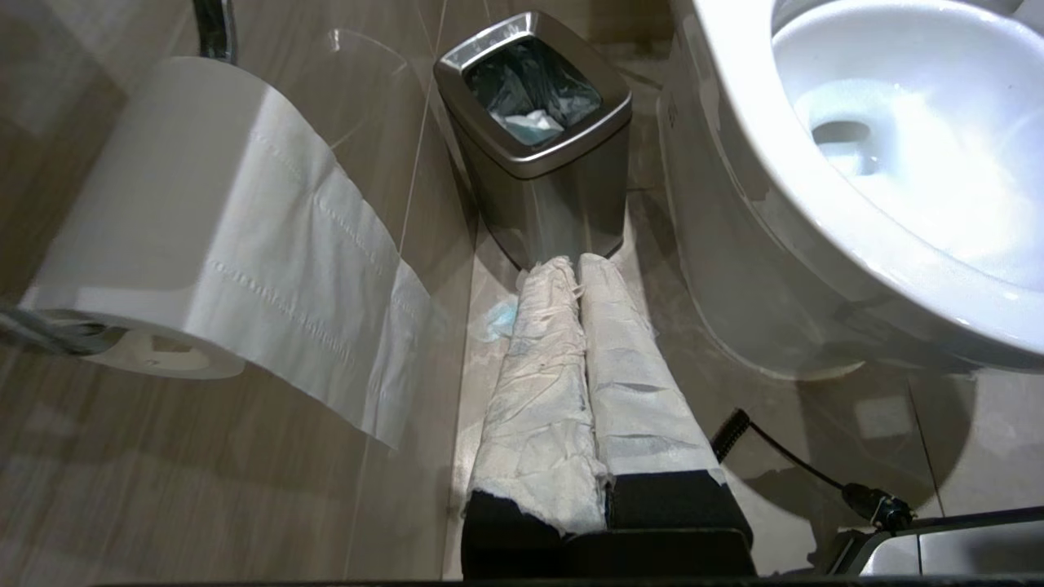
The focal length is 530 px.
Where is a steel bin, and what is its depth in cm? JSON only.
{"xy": [538, 155], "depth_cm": 56.9}
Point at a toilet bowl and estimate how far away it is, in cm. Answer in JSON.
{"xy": [897, 139], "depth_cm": 57.8}
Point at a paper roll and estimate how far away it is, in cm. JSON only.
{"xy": [205, 228], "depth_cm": 17.1}
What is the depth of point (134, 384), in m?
0.241
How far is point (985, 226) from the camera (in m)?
0.476
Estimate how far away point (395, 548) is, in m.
0.544
